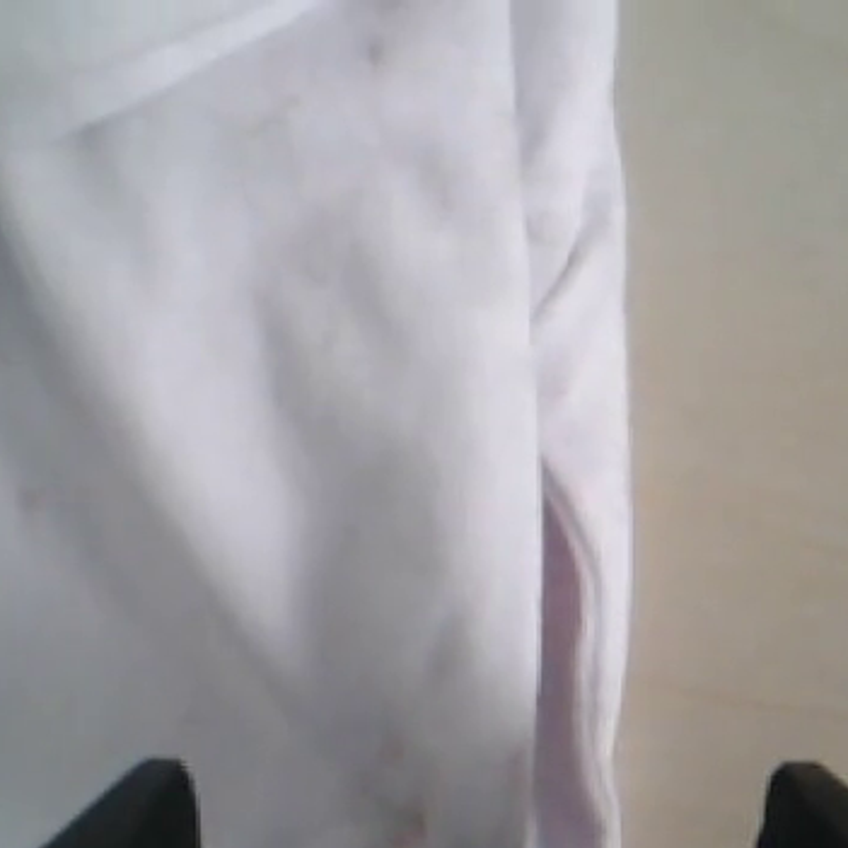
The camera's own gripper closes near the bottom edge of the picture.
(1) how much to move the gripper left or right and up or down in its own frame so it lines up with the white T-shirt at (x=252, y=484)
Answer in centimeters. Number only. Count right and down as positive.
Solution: (-2.8, -2.5)
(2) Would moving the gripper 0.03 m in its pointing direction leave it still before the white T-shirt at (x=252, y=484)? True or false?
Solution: True.
